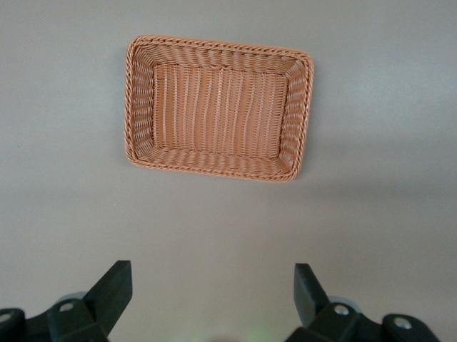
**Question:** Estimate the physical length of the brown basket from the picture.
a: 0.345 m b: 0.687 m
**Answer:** a: 0.345 m

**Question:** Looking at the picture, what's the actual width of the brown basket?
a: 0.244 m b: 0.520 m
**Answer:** a: 0.244 m

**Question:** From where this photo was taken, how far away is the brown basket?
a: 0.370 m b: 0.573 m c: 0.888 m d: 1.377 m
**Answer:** b: 0.573 m

